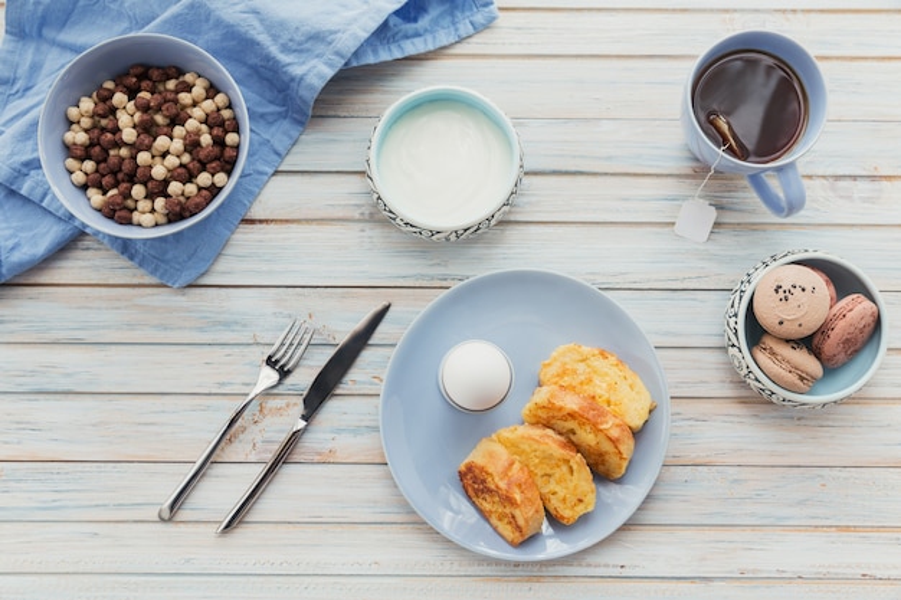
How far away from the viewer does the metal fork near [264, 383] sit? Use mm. 987 mm
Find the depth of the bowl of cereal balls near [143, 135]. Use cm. 95.4 cm
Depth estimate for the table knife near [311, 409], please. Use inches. 38.8 in
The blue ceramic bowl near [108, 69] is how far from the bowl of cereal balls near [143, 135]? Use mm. 61 mm
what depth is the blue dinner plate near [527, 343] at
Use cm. 98.7 cm
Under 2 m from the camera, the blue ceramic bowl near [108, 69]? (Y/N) Y
